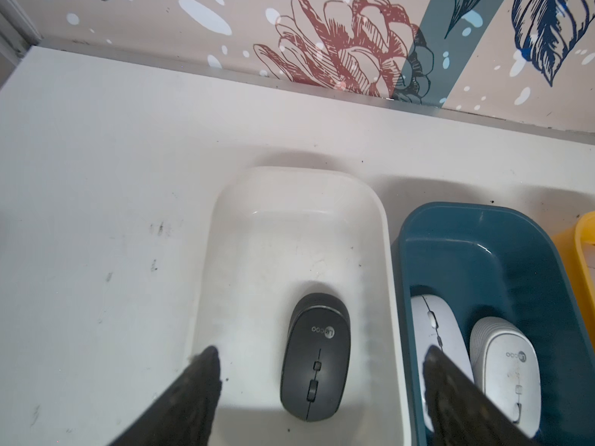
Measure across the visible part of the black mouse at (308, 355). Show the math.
True size: about 5.6 cm
Opposite edges: (285, 352), (348, 362)
Apparent size = sqrt((348 - 285)^2 + (362 - 352)^2) = 64 px
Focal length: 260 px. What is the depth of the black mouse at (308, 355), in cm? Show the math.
Distance from the camera = focal length * true size / apparent size = 260 * 5.6 / 64 = 22.8 cm
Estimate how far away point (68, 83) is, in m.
0.33
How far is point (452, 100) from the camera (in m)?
0.42
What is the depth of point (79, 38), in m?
0.38
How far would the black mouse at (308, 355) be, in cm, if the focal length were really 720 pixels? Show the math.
Distance from the camera = focal length * true size / apparent size = 720 * 5.6 / 64 = 63.0 cm
